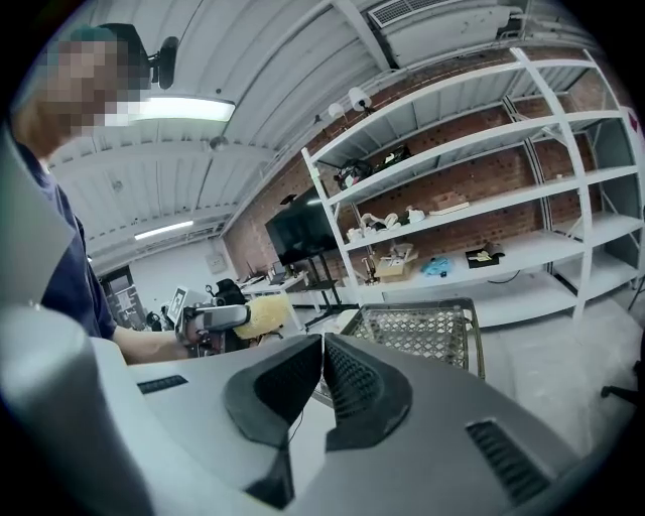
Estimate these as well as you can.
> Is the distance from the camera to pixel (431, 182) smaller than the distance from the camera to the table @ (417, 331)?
No.
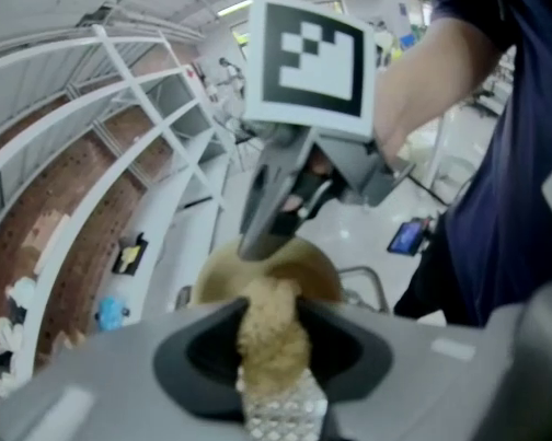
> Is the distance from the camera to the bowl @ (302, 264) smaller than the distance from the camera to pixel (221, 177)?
Yes.
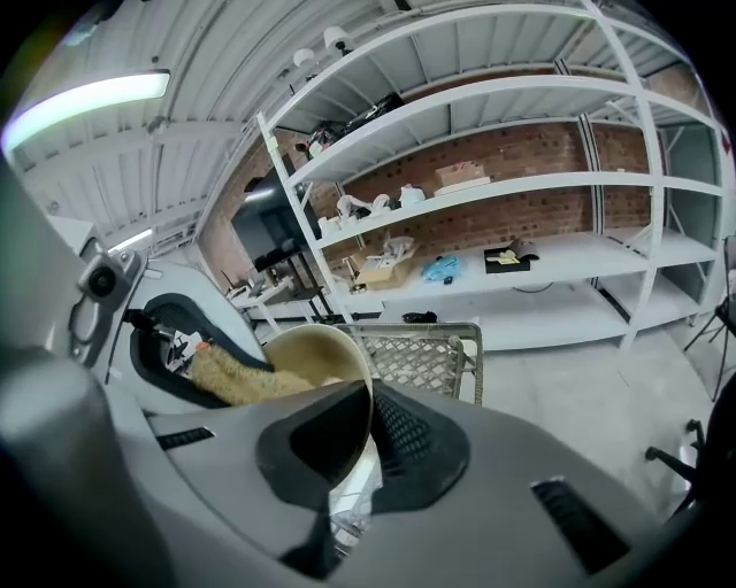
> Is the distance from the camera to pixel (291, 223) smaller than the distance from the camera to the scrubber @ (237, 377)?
No.
